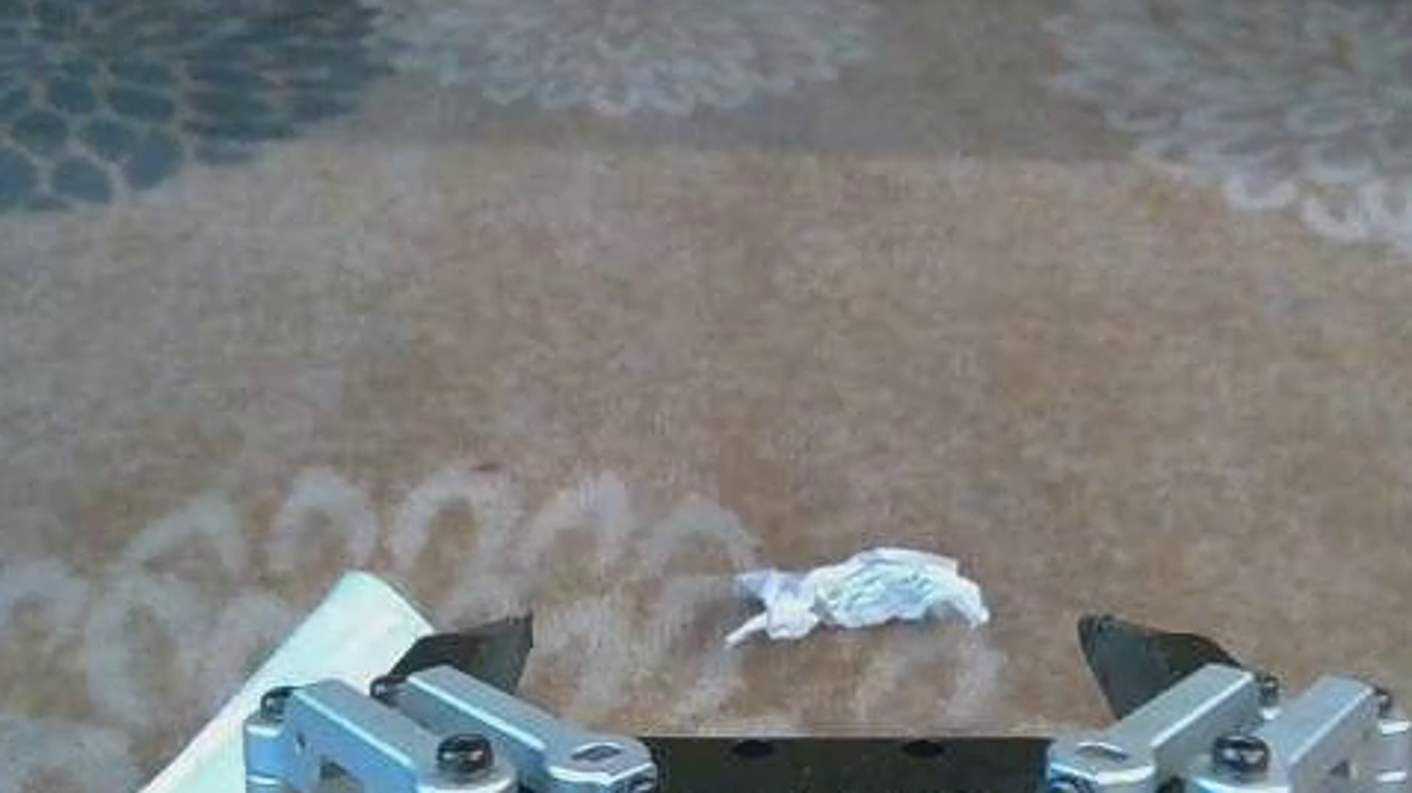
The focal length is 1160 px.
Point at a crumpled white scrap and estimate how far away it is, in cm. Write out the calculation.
Pixel: (859, 596)
Edges: (756, 599), (974, 583)
Apparent span = sqrt((974 - 756)^2 + (599 - 583)^2) = 219 px
Real span: about 6.8 cm
Depth = focal length * real span / apparent span = 1160 * 6.8 / 219 = 36.0 cm
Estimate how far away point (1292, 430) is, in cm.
45.8
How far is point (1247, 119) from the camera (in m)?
0.688
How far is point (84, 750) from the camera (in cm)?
31.5
